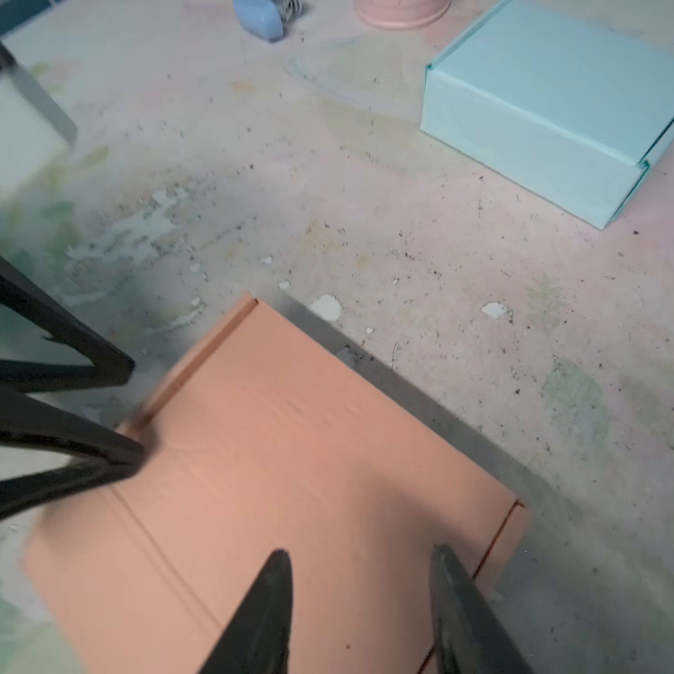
1. A crop window starts centred on the image; to move it farther from the lid, should it slide right or left?
left
2. After a horizontal flip of this frame, like a selfie preview, where would the lid appear: left or right?
left
